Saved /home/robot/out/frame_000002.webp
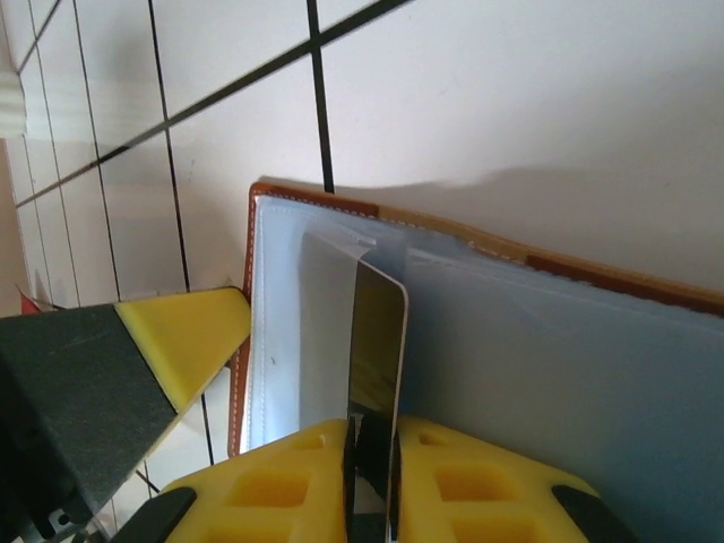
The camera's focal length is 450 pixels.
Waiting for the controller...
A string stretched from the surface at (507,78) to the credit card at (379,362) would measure 0.060 m.
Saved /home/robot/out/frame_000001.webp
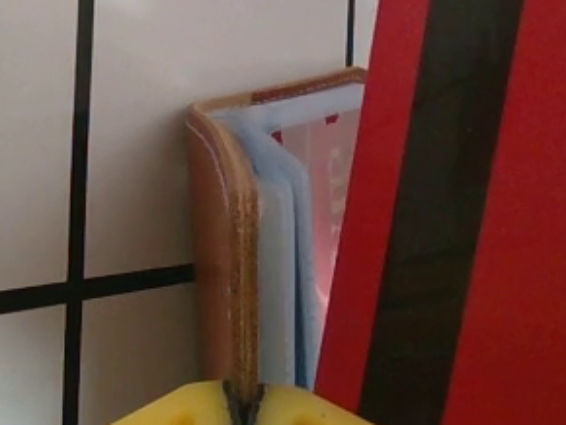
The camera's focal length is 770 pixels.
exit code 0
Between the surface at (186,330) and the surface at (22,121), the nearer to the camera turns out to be the surface at (22,121).
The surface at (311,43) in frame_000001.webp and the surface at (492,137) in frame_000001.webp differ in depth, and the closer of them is the surface at (492,137) in frame_000001.webp.
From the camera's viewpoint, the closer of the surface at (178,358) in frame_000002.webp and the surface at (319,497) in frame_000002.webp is the surface at (319,497) in frame_000002.webp.
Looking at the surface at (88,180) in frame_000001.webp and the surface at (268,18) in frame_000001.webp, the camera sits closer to the surface at (88,180) in frame_000001.webp.
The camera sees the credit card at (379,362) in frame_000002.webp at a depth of 0.091 m.
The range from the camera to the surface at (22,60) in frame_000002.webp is 0.358 m.
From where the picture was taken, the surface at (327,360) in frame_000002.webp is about 0.126 m away.
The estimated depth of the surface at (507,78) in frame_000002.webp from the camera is 0.083 m.
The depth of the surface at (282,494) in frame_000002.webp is 0.071 m.
